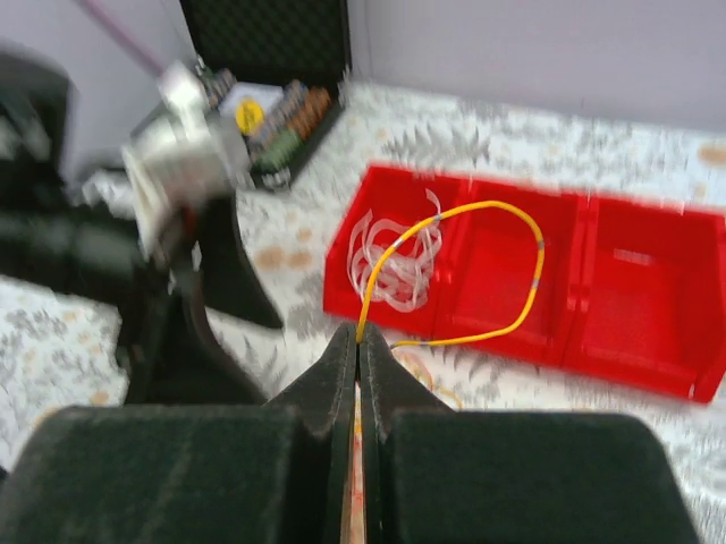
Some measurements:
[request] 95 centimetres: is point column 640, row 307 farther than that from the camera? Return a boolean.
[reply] False
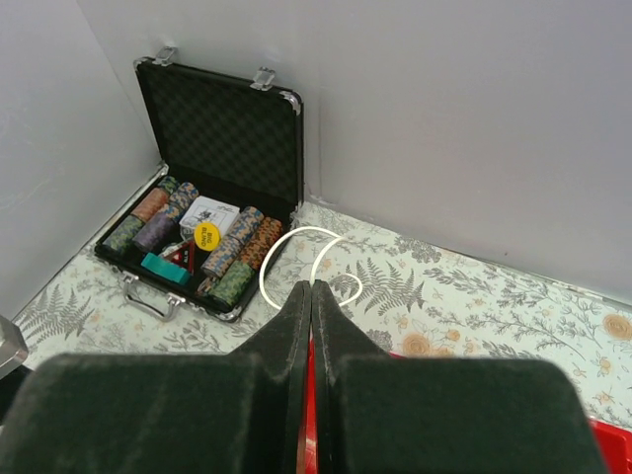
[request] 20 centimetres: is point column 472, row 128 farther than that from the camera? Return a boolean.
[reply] True
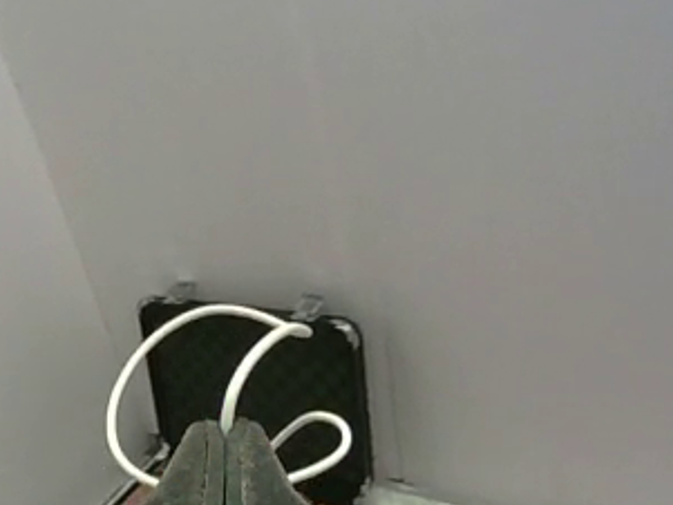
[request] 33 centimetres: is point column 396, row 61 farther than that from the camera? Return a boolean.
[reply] True
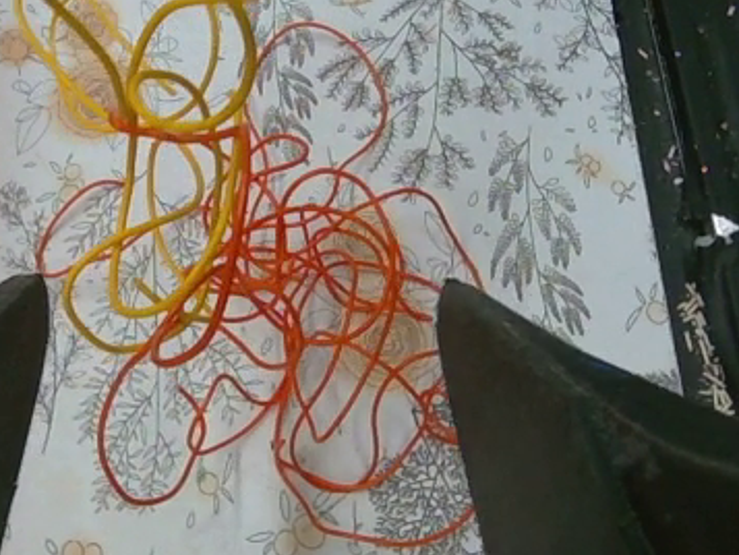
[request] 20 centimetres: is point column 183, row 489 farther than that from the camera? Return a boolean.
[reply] True
